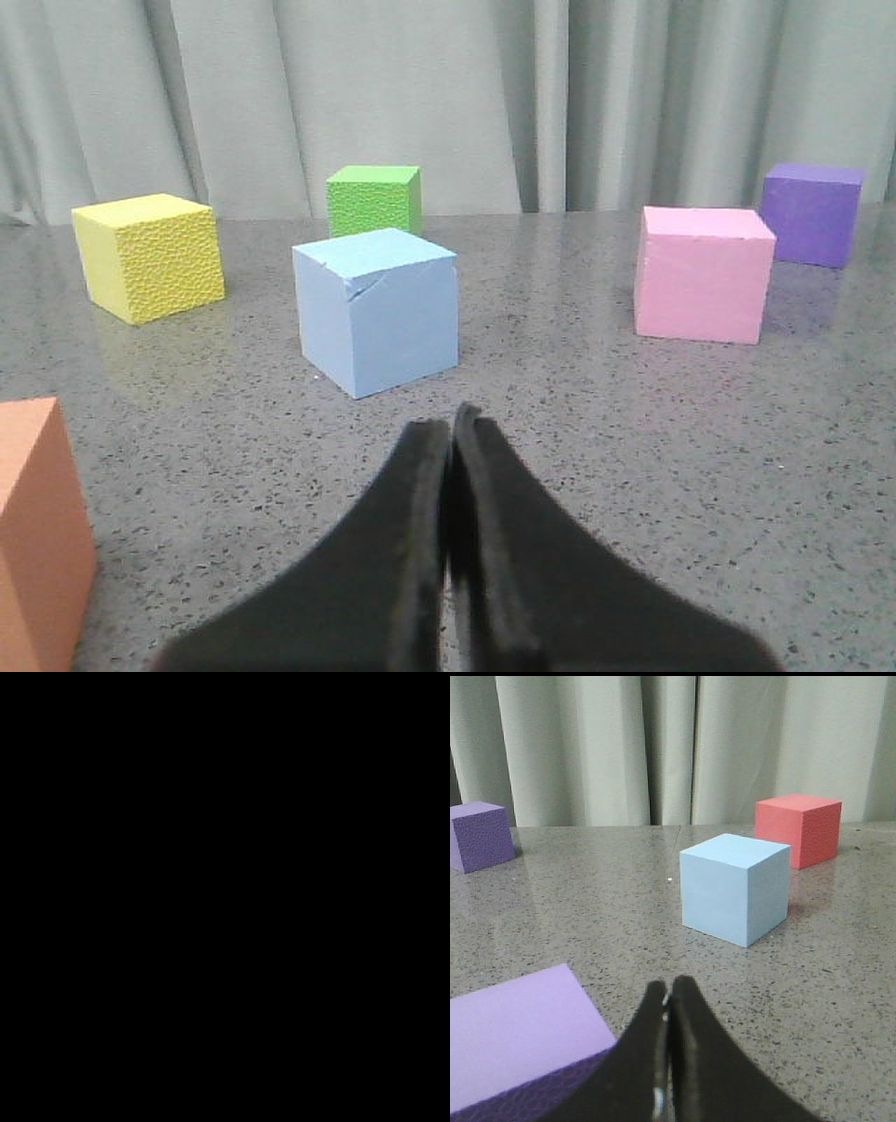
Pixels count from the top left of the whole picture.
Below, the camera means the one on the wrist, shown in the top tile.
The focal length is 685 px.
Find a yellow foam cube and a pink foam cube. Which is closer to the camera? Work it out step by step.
Yellow foam cube: at (149, 255), depth ≈ 40.0 cm
Pink foam cube: at (702, 274), depth ≈ 36.1 cm
Depths: 36.1 < 40.0
Closer to the camera: pink foam cube
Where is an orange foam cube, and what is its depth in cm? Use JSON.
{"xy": [40, 525], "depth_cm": 17.7}
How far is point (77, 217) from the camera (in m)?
0.411
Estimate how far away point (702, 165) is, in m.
0.649
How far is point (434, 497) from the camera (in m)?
0.091
